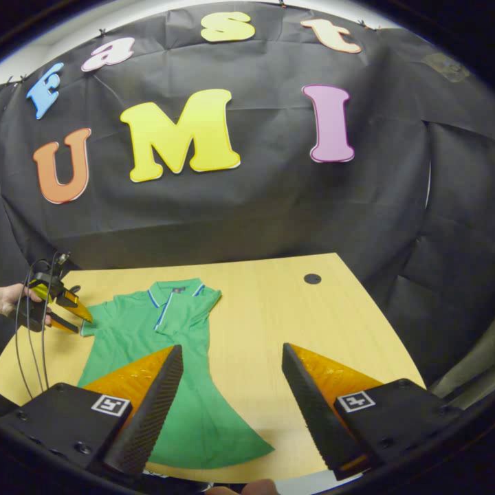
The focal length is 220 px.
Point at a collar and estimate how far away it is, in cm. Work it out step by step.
Pixel: (163, 291)
Endpoints: (148, 297), (201, 280)
Size in the image = √((201 − 148)² + (297 − 280)²) = 56 px
Real size ≈ 17.2 cm
Depth = focal length × real size / size in the image = 220 × 17.2 / 56 = 67.6 cm
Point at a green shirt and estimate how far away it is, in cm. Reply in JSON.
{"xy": [154, 318], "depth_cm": 54.2}
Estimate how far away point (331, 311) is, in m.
0.488
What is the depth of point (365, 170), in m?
0.569
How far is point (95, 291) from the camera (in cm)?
68.4
